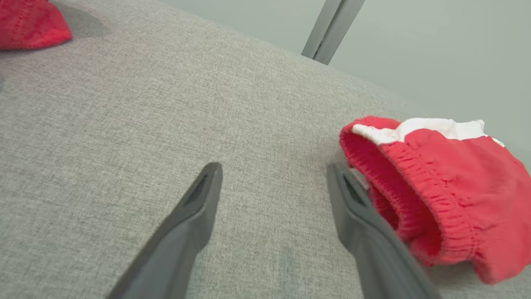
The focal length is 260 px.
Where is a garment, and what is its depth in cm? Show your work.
Pixel: (466, 207)
Edges: (401, 123), (521, 270)
Size in the image = √((521 − 401)² + (270 − 123)²) = 190 px
Actual size ≈ 10.7 cm
Depth = focal length × actual size ÷ size in the image = 260 × 10.7 ÷ 190 = 14.6 cm
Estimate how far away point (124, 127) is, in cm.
16.1
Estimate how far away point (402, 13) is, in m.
0.566
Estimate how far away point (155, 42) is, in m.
0.234
